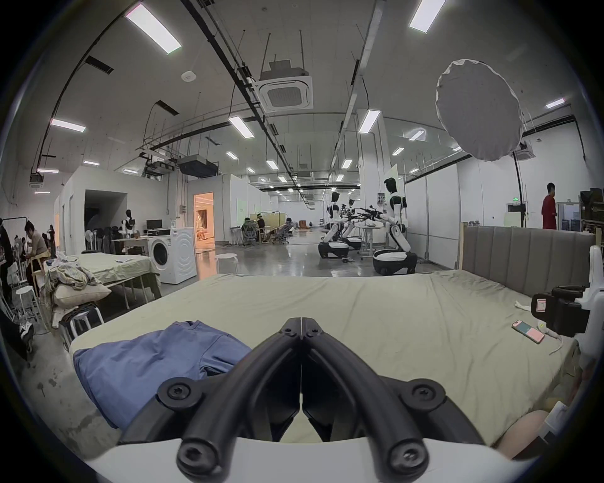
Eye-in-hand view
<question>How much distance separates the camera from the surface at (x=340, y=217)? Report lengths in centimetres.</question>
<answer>Estimated at 420.6 cm.</answer>
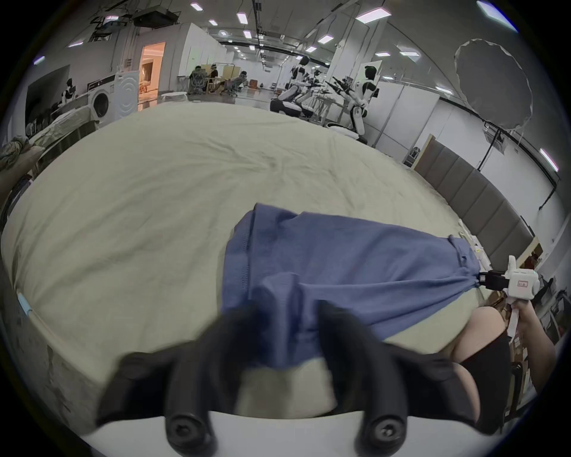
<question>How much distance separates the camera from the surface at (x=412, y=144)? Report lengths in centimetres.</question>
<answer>Estimated at 209.8 cm.</answer>
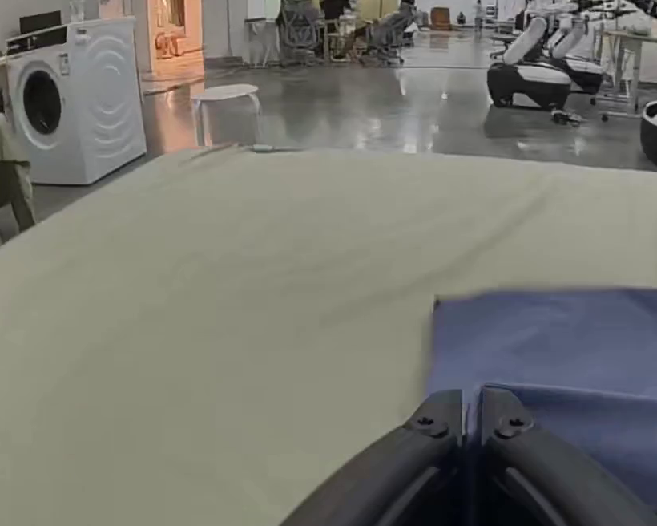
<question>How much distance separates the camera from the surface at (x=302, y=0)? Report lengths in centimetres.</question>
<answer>Estimated at 587.8 cm.</answer>
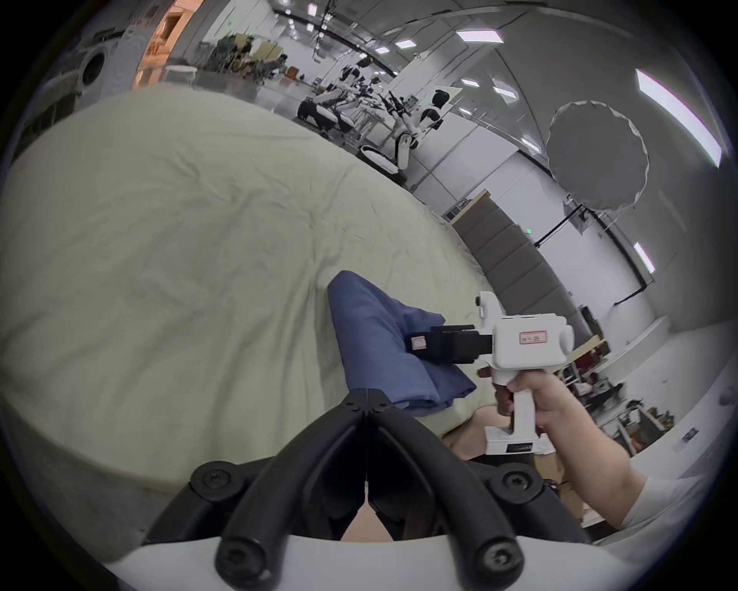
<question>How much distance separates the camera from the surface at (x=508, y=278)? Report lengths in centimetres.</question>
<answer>Estimated at 106.1 cm.</answer>
